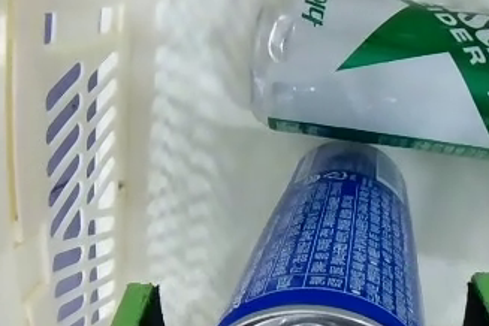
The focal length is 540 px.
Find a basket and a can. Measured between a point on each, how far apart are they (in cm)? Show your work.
Basket: at (53, 145), depth ≈ 16.5 cm
Can: at (379, 71), depth ≈ 16.8 cm
Difference across the image ≈ 10.9 cm
Depth difference = 16.8 − 16.5 = 0.3 cm
Distance = √(difference across the image² + depth difference²) = √(10.9² + 0.3²) = 10.9 cm
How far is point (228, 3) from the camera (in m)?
0.214
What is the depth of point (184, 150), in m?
0.234
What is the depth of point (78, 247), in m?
0.196
